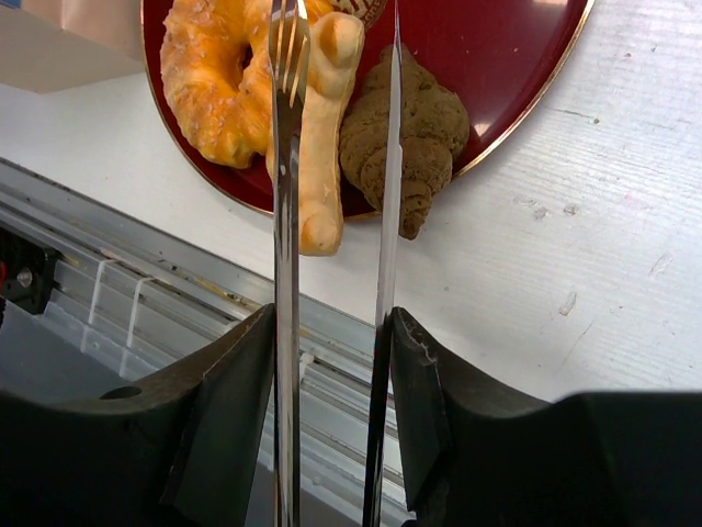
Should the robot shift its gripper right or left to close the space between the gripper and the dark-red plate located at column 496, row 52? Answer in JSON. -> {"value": "right"}
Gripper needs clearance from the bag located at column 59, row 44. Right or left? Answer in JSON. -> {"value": "right"}
